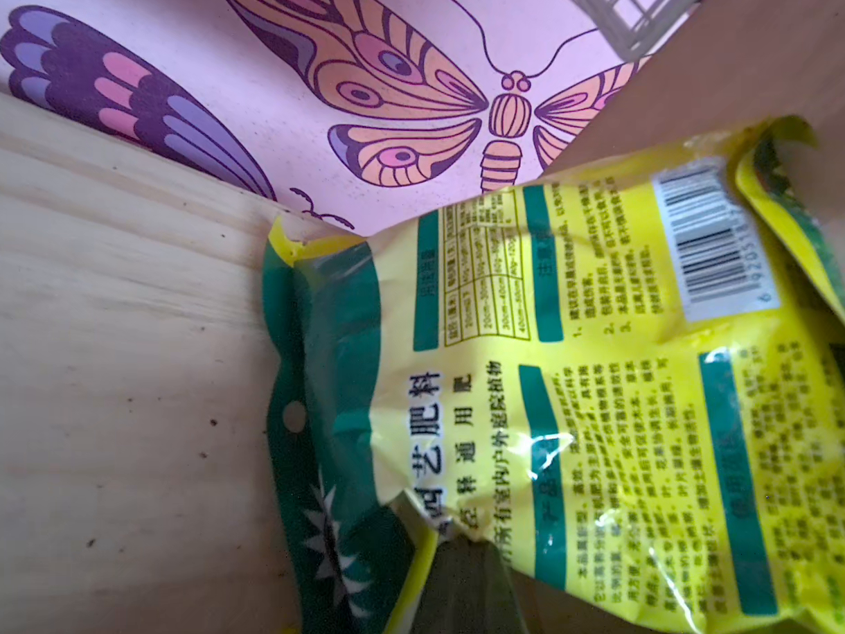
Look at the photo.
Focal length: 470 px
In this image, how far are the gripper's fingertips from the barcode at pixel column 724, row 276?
Around 7.8 cm.
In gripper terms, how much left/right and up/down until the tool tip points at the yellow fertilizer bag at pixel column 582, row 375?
Right by 2.4 cm, then up by 3.1 cm.
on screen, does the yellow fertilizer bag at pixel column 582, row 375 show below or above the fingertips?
Above.
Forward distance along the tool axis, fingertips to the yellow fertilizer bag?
Around 2.0 cm.
